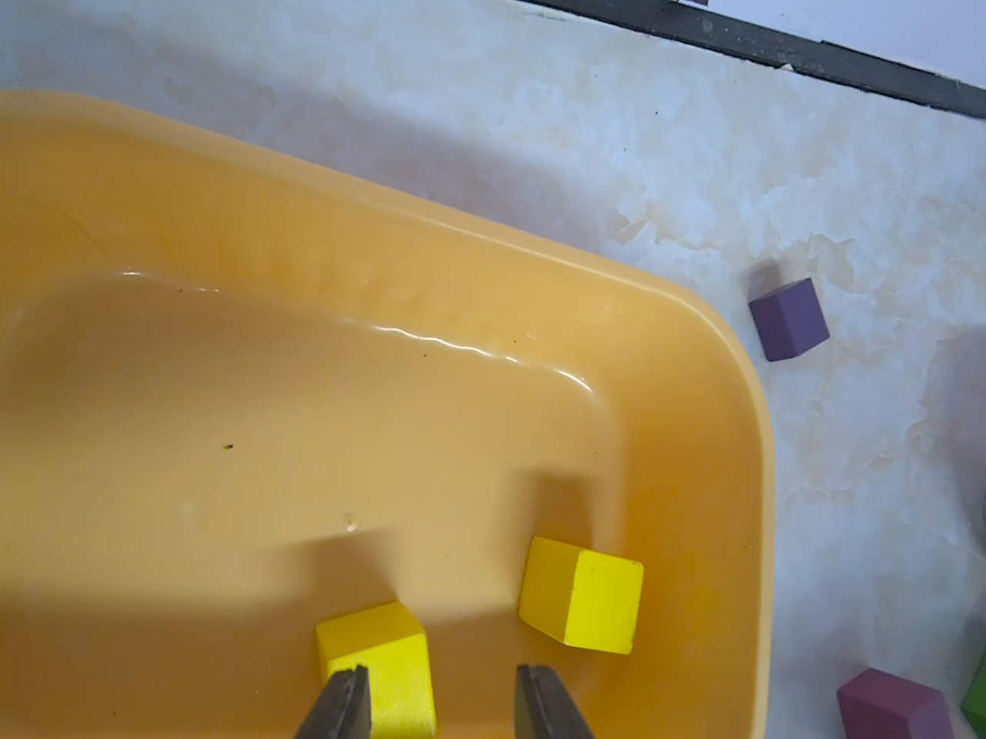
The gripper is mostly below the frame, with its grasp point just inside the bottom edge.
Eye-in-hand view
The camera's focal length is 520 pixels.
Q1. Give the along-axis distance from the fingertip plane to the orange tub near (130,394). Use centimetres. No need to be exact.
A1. 8 centimeters.

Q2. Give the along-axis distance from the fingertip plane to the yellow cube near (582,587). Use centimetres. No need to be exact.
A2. 7 centimeters.

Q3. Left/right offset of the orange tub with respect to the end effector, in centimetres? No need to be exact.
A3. Left 9 centimeters.

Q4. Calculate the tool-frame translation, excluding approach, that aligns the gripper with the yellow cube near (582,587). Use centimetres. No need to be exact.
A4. Right 5 centimeters; down 4 centimeters.

